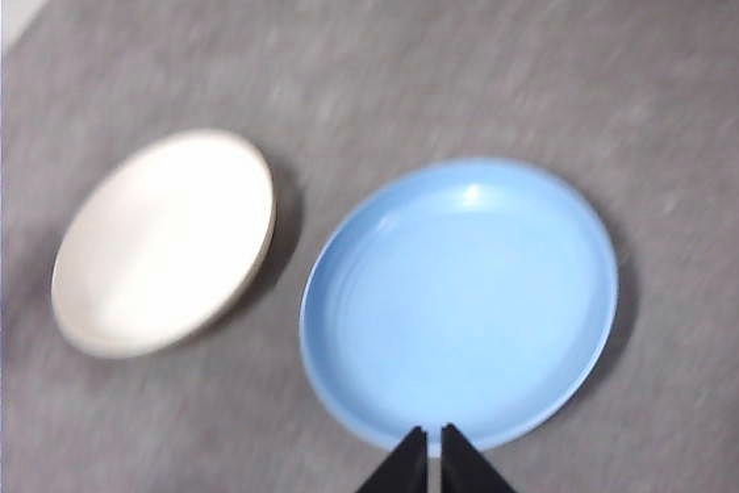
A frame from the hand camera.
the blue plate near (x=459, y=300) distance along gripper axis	25.3 centimetres
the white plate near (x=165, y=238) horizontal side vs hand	left
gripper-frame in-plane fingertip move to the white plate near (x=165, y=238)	left by 21.9 centimetres and down by 5.5 centimetres
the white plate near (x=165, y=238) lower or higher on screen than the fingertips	higher
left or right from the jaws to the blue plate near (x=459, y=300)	right
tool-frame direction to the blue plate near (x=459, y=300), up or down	down
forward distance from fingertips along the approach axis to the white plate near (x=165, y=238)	37.2 centimetres
